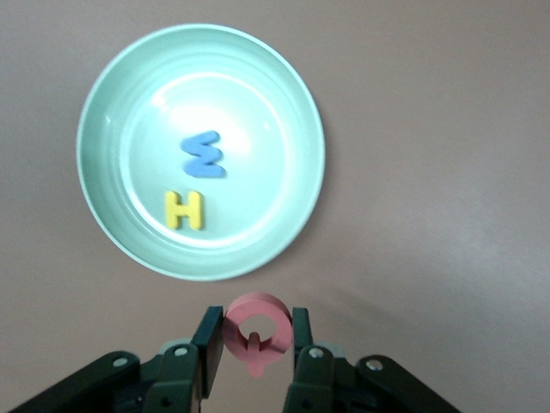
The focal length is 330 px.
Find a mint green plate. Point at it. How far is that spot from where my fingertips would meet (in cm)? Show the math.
Where the fingertips would meet: pixel (256, 336), depth: about 16.4 cm
Mint green plate: pixel (187, 81), depth: about 27.7 cm
Ahead = object depth - fingertip depth = 27.7 - 16.4 = 11.3 cm
Right of the fingertips: about -6.5 cm
Down from the fingertips: about -17.0 cm
Total distance = sqrt(ahead^2 + right^2 + down^2) = sqrt(11.3^2 + (-6.5)^2 + (-17.0)^2) = 21.4 cm
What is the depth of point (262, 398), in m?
0.30
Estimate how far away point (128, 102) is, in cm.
27.8
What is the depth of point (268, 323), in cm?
29.4
